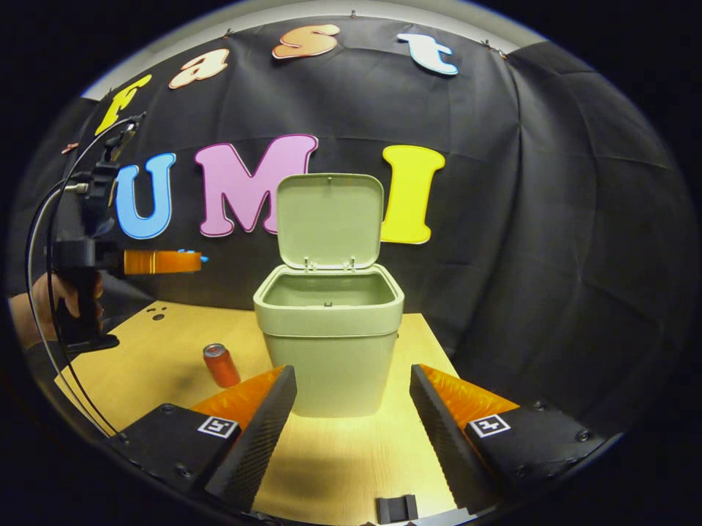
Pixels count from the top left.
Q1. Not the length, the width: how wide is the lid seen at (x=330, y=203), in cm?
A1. 19.1 centimeters or so.

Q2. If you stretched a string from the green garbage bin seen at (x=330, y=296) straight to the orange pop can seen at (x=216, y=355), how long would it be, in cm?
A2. roughly 28.6 centimeters

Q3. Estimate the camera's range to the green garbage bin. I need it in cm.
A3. Maybe 49.9 centimeters.

